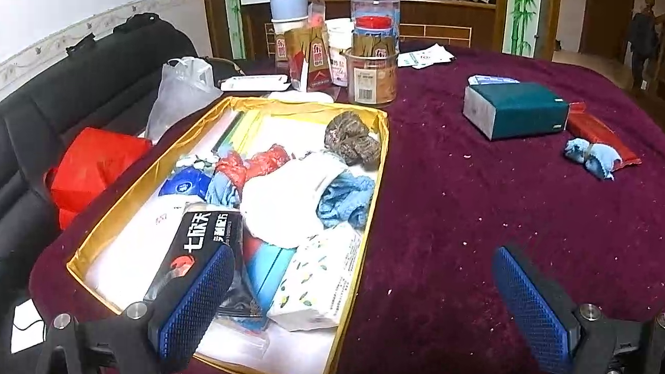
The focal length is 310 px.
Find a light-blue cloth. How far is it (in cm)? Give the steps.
Pixel: (346, 200)
Endpoints: (322, 196), (368, 207)
Size in pixels = sqrt((368 - 322)**2 + (207 - 196)**2) = 47 px
True size ~ 3.8 cm
Distance from the camera = focal length * true size / size in pixels = 310 * 3.8 / 47 = 25.1 cm
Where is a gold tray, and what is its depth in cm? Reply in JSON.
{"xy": [259, 108], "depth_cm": 40.7}
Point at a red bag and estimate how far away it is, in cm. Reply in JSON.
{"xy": [97, 156], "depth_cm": 62.8}
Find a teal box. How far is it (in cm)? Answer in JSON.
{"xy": [524, 108], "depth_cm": 37.7}
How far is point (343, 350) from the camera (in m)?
0.18
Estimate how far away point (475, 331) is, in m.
0.19
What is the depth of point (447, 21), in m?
1.21
